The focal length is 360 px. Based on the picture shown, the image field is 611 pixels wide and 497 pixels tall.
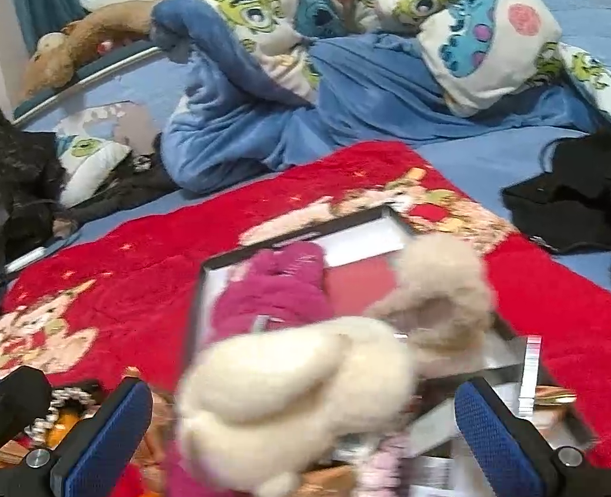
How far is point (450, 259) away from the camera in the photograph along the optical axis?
0.19 metres

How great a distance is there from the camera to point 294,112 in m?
0.82

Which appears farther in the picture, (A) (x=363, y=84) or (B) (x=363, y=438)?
(A) (x=363, y=84)

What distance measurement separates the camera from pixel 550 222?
333mm

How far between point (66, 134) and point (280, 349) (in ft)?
4.89

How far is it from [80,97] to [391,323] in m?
1.43

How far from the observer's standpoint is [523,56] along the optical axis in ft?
1.94

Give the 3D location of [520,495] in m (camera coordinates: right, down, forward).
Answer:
(0.050, 0.055, 0.058)

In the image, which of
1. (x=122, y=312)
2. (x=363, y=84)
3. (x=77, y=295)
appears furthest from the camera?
(x=363, y=84)

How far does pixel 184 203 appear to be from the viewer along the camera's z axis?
32.59 inches

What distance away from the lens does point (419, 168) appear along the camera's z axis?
0.54 meters

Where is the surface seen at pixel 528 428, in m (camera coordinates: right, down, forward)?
(0.057, 0.044, 0.070)

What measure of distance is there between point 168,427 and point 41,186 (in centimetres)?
116.1

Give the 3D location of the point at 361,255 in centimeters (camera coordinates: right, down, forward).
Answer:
(5.6, 0.7, 35.7)

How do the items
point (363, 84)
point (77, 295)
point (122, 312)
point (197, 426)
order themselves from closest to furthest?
point (197, 426) → point (122, 312) → point (77, 295) → point (363, 84)

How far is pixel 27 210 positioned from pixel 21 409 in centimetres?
102.5

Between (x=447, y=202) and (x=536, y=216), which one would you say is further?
(x=447, y=202)

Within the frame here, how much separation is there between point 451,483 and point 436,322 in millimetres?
90

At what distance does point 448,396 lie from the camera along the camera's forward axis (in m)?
0.15

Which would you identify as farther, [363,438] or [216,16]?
[216,16]

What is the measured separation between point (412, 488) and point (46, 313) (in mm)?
576

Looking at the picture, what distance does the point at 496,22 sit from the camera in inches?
23.17

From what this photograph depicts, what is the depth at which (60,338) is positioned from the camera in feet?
1.28
